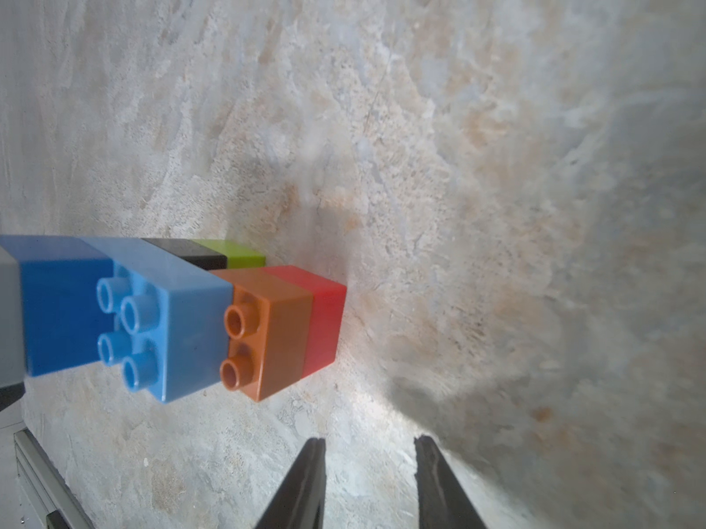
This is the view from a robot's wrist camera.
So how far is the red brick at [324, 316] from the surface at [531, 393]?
7.3 cm

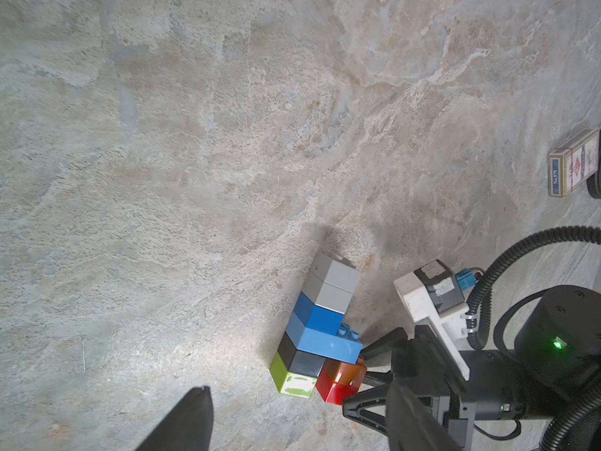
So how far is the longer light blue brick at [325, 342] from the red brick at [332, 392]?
4.6 cm

